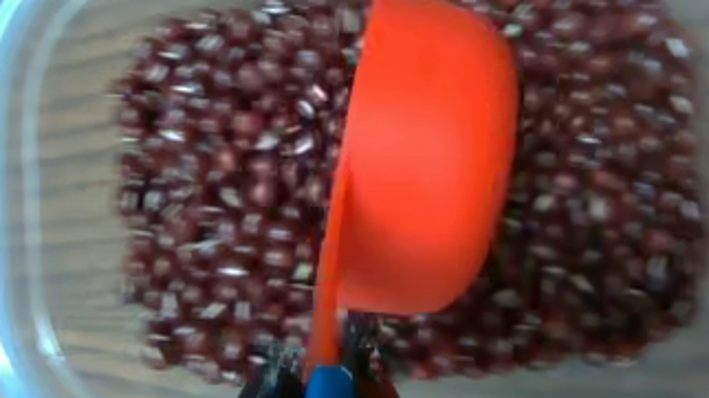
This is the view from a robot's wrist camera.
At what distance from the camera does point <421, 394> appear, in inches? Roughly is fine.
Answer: approximately 8 in
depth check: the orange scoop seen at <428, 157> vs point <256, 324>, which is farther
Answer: point <256, 324>
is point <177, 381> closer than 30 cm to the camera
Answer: yes
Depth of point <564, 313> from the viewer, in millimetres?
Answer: approximately 157 mm
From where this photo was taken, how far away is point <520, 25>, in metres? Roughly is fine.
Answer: approximately 0.15 m
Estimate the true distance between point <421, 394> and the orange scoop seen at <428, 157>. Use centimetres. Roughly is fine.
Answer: approximately 10 cm
